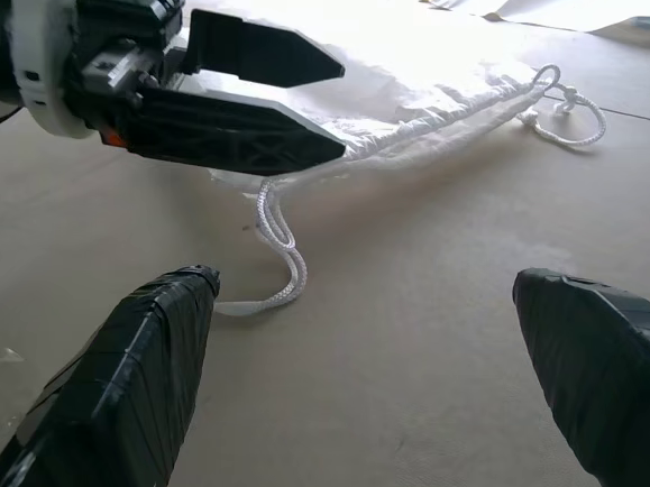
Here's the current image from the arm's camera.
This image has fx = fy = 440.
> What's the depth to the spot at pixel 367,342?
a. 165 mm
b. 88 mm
a. 165 mm
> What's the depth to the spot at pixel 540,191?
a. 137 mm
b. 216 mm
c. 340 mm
b. 216 mm
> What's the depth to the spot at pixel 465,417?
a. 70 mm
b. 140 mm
b. 140 mm
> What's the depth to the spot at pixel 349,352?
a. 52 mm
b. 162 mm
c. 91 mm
b. 162 mm
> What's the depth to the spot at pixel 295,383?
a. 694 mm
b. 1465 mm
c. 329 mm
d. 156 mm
d. 156 mm
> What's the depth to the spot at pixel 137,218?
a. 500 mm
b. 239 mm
b. 239 mm
